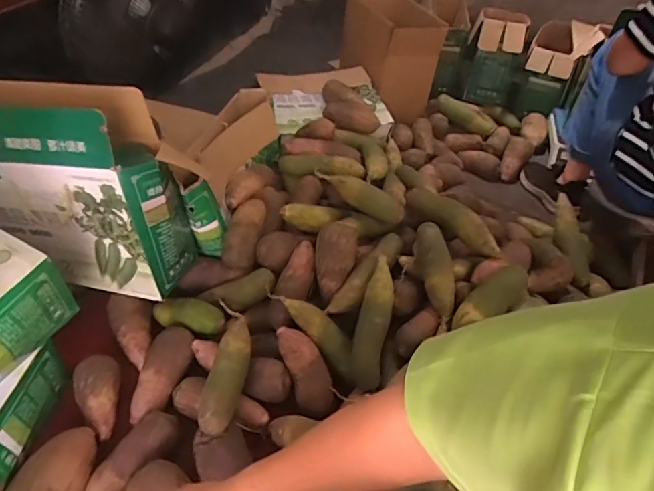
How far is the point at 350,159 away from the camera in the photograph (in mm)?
1192

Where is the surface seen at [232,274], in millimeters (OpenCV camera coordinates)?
(-198, 61, 1014)

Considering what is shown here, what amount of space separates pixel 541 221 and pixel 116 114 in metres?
1.034

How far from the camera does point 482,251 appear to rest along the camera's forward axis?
94.9 centimetres

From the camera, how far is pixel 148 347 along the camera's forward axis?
34.40 inches

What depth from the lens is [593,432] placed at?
205mm

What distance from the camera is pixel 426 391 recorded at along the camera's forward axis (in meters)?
0.335

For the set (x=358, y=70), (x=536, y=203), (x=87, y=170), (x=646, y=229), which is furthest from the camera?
(x=358, y=70)

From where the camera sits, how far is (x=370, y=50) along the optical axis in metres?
1.462

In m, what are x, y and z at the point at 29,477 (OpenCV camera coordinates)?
(-0.407, 0.318, 0.662)

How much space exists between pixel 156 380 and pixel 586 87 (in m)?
1.199

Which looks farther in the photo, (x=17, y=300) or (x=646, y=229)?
(x=646, y=229)

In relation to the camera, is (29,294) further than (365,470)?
Yes

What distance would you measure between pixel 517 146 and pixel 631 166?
572 millimetres

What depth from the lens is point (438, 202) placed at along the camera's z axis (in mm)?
993

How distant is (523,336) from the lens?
0.265m

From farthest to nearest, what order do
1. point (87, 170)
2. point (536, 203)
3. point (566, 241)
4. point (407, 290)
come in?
1. point (536, 203)
2. point (566, 241)
3. point (407, 290)
4. point (87, 170)

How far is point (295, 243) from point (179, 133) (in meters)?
0.525

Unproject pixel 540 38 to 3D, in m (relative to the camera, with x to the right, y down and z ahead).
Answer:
(0.788, -0.764, 1.783)

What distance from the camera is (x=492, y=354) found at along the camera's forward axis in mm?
287

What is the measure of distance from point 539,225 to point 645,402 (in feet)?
3.721

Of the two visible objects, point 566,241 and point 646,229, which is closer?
point 646,229

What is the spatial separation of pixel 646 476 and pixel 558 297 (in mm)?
878
